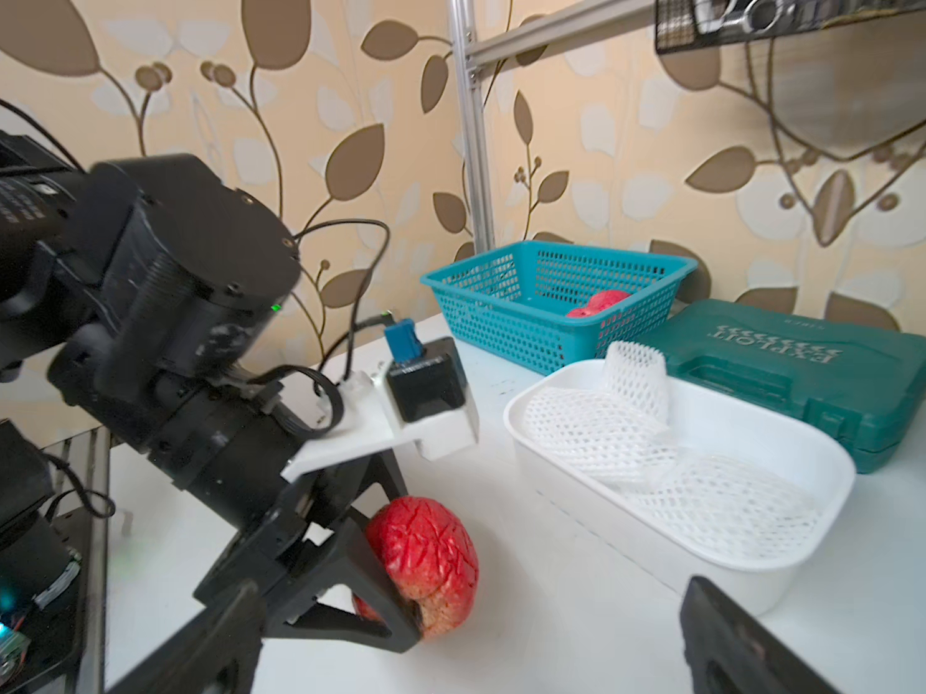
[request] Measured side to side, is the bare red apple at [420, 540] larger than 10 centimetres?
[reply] No
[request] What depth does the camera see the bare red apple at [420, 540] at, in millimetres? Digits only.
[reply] 218
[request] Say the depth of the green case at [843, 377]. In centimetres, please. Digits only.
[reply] 39
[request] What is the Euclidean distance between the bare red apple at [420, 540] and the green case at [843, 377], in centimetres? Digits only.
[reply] 42
